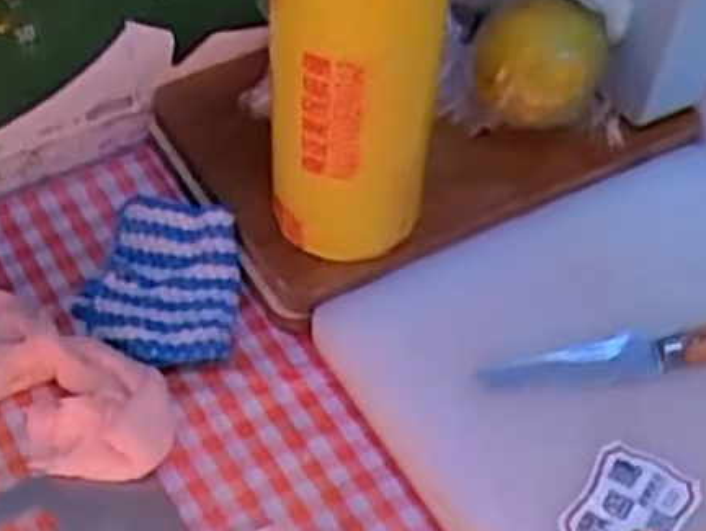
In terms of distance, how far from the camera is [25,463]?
646 mm

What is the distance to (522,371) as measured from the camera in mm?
664

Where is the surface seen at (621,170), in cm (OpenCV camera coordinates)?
(18.0, -6.2, 77.9)

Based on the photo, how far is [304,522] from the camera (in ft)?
2.05

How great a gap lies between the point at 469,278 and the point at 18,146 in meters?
0.34

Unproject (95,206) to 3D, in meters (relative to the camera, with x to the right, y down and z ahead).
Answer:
(-0.189, -0.043, 0.800)

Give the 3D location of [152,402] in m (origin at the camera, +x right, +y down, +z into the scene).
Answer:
(-0.120, 0.082, 0.644)

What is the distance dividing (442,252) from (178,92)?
0.25m

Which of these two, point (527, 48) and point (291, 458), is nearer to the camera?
point (291, 458)

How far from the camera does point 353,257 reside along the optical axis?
0.71 metres

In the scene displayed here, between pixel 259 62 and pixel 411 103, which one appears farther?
pixel 259 62

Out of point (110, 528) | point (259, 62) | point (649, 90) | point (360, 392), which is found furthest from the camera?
point (259, 62)

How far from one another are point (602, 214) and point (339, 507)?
290 millimetres

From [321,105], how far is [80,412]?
22.8 centimetres

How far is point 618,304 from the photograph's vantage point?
2.484ft

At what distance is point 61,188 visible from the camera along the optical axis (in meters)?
0.81

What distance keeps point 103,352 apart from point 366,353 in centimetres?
16.7

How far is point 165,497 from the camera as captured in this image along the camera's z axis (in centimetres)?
63.8

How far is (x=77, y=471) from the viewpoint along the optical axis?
2.080 ft

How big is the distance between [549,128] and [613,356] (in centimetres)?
17.2

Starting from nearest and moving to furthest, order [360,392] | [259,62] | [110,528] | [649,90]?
[110,528] → [360,392] → [649,90] → [259,62]

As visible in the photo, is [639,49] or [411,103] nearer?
[411,103]

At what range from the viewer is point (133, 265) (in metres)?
0.73
